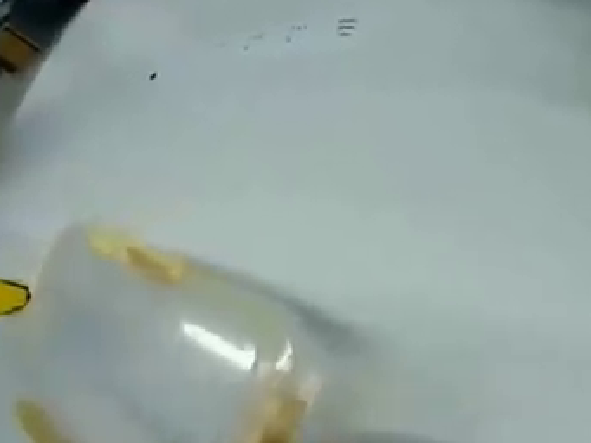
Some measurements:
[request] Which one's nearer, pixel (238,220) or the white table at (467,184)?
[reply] the white table at (467,184)
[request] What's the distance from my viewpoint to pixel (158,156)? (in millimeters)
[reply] 298 mm
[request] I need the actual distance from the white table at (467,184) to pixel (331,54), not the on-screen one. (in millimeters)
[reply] 148 mm
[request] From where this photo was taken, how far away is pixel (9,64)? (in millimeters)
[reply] 3653 mm
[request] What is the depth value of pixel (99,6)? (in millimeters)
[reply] 660 mm
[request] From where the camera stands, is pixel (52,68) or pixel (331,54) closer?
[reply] pixel (331,54)
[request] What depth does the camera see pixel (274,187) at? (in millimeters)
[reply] 236 mm
